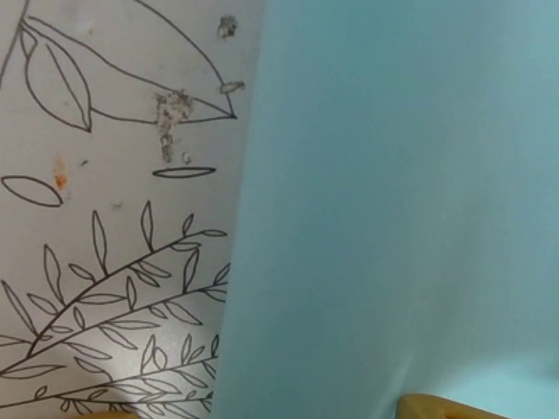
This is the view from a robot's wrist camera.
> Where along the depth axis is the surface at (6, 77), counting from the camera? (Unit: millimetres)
60 millimetres.
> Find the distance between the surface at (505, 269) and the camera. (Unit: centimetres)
9.0 centimetres.
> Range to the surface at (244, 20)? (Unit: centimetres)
6.4 centimetres.
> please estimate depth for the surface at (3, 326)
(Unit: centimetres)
7.4 centimetres.
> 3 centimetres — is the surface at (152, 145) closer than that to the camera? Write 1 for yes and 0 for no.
0
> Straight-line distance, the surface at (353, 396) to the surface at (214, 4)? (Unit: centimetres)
6.6 centimetres.
